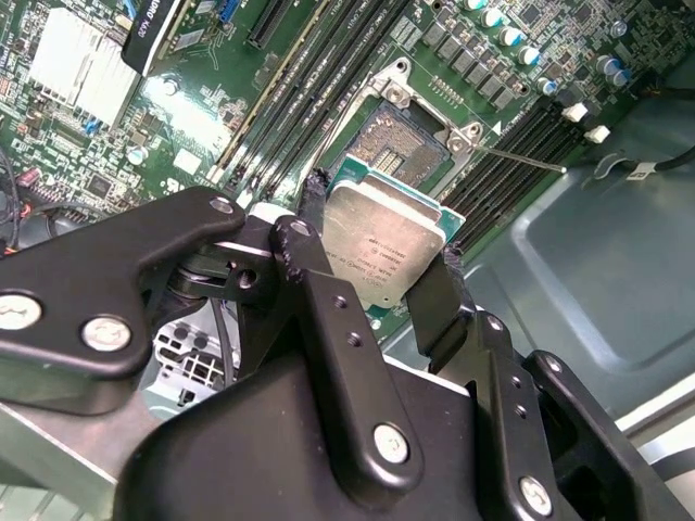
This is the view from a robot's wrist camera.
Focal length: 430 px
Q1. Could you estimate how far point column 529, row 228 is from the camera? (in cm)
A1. about 27.0 centimetres

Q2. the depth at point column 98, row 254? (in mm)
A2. about 72 millimetres

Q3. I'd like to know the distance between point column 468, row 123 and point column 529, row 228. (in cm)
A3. about 7.9 centimetres

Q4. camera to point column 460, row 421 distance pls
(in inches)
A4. about 3.3 inches

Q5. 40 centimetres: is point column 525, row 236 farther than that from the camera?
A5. nope

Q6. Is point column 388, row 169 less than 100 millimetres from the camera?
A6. nope

